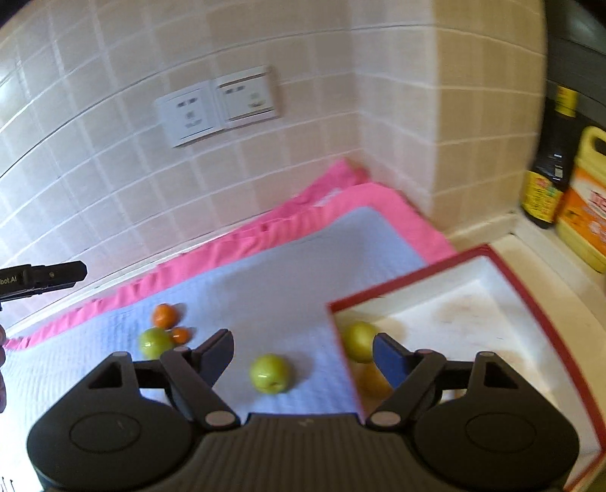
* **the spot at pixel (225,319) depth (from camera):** 39 cm.
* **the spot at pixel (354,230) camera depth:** 46 cm.
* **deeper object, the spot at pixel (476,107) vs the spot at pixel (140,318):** The spot at pixel (140,318).
